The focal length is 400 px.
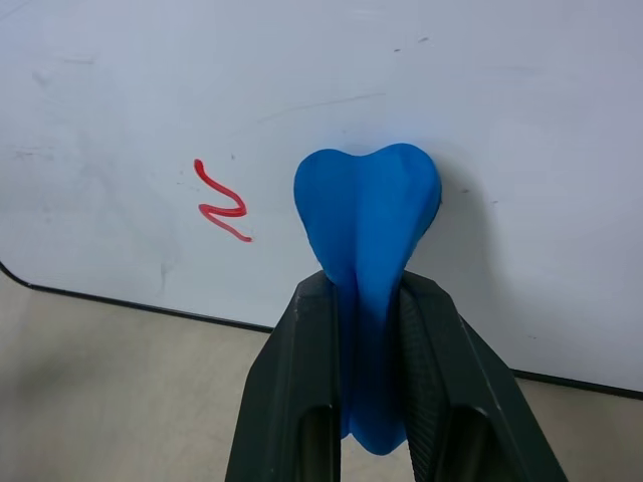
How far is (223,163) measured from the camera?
4.84 inches

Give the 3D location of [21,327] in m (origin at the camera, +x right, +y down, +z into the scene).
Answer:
(-0.152, 0.045, 0.202)

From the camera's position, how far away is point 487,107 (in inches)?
3.64

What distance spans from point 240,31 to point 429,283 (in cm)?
7.4

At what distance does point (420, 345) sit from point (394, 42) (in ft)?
0.214

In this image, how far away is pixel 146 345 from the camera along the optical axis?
184mm

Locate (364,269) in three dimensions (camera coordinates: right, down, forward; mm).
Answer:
(10, 6, 86)

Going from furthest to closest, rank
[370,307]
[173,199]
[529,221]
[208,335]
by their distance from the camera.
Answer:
[208,335] → [173,199] → [529,221] → [370,307]

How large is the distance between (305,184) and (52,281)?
0.188 m

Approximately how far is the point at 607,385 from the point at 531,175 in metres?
0.103

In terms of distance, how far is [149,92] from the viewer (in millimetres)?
112

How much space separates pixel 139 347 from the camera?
184 mm

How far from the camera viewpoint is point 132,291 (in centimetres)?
19.6

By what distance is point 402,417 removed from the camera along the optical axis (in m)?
0.082

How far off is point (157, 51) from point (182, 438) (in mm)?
146

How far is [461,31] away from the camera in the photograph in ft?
0.273

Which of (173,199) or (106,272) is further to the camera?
(106,272)

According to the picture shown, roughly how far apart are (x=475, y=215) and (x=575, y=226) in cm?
2.6

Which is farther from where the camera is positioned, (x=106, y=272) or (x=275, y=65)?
(x=106, y=272)

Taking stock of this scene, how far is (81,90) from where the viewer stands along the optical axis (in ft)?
0.384

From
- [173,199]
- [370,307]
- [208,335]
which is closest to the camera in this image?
[370,307]

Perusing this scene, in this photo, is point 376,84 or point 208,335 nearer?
point 376,84

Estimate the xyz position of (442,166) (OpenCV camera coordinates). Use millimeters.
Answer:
(33, -20, 105)
